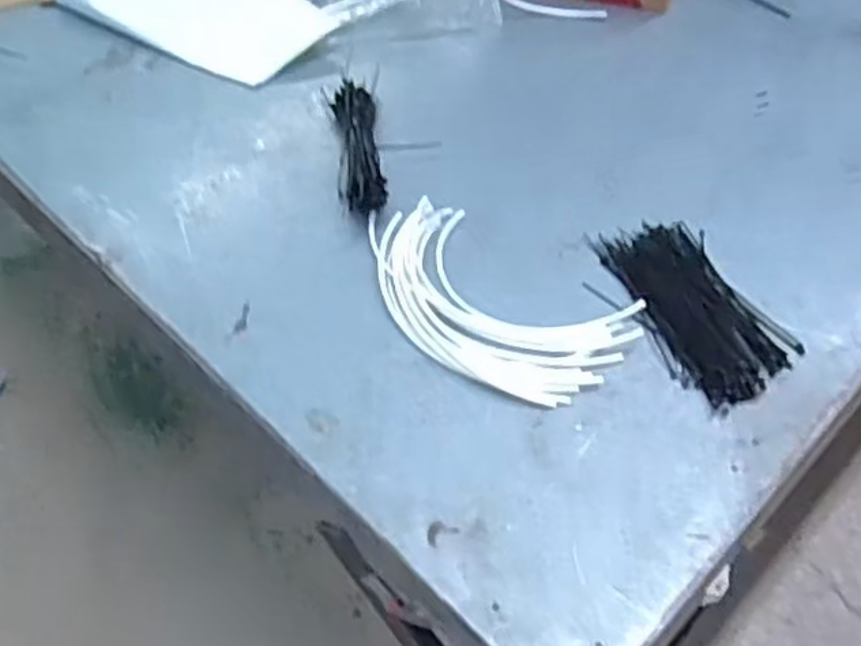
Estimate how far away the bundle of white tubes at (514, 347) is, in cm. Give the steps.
Edge pixels: (367, 233), (623, 362)
Physical size ≈ 21.6 cm
Size in pixels = sqrt((623 - 367)^2 + (362 - 233)^2) = 287 px
Focal length ≈ 850 px
Distance = focal length * physical size / size in pixels = 850 * 21.6 / 287 = 64.0 cm
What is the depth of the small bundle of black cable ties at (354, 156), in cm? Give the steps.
Edge pixels: (347, 78), (365, 218)
Physical size ≈ 12.8 cm
Size in pixels = sqrt((365 - 347)^2 + (218 - 78)^2) = 141 px
Distance = focal length * physical size / size in pixels = 850 * 12.8 / 141 = 77.2 cm
